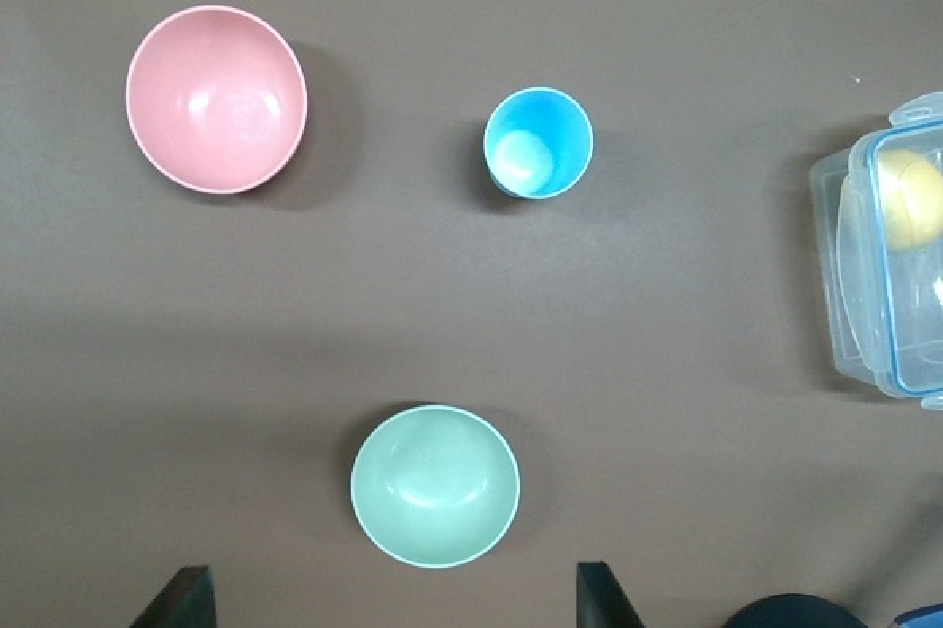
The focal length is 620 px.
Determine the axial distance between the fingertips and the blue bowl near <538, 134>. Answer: 35.9 cm
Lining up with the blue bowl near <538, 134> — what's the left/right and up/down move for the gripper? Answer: Right: 9.5 cm; up: 19.3 cm
